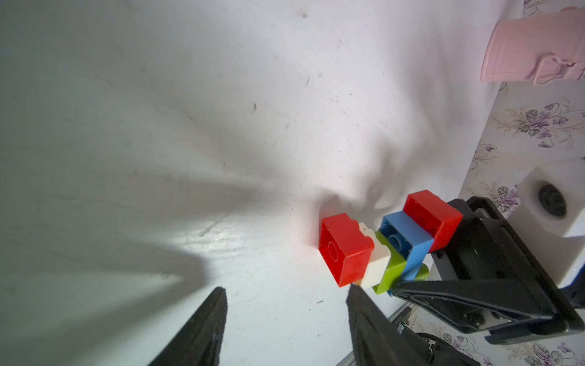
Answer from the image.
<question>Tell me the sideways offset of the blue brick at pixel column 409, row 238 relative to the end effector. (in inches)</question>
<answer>right 3.5 inches</answer>
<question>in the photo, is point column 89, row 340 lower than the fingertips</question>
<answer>yes</answer>
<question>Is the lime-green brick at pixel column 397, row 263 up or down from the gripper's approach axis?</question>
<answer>down</answer>
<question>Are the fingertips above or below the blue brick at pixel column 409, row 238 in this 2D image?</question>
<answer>below</answer>
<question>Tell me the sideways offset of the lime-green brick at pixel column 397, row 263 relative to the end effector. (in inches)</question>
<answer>right 3.1 inches</answer>
